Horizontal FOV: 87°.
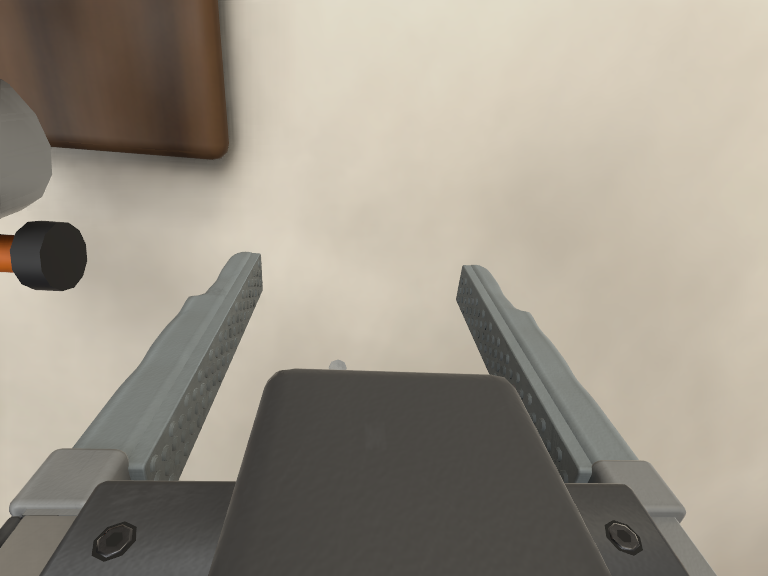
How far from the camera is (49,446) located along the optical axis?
0.291 meters

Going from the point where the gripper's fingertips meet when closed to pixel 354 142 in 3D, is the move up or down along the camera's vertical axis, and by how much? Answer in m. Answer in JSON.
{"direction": "up", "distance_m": 0.070}

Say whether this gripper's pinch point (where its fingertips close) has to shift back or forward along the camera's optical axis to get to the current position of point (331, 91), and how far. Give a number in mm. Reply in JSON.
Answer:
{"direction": "forward", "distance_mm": 29}

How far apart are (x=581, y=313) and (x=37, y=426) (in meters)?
0.378

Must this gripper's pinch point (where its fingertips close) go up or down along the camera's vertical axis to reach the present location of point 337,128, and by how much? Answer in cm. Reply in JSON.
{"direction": "up", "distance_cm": 7.6}

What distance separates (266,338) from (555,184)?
0.641ft

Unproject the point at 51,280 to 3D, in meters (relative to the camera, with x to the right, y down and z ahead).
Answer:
(-0.101, -0.002, 0.124)

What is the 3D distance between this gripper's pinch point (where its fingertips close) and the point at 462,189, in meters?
0.091

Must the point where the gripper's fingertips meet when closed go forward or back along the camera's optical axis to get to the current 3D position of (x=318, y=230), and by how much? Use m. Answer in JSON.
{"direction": "forward", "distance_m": 0.061}

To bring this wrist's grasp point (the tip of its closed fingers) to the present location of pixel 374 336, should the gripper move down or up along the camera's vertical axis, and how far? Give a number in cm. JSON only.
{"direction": "down", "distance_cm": 3.6}

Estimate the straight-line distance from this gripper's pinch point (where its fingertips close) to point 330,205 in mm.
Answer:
71

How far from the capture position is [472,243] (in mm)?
238

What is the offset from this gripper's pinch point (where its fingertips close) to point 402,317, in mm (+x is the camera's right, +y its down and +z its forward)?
(21, 23, 91)

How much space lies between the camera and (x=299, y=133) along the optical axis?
0.674 ft

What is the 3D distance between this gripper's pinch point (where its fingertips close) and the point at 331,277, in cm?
7.8

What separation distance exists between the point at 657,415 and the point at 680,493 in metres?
0.109

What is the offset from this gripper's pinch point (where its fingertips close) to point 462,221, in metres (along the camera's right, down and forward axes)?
(0.054, -0.033, 0.064)

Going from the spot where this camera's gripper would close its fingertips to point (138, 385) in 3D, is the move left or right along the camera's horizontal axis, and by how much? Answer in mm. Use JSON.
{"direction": "left", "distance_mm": 45}

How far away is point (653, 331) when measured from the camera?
0.276m

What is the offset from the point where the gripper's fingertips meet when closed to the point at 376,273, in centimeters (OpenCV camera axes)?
(0.4, -0.4, 7.5)
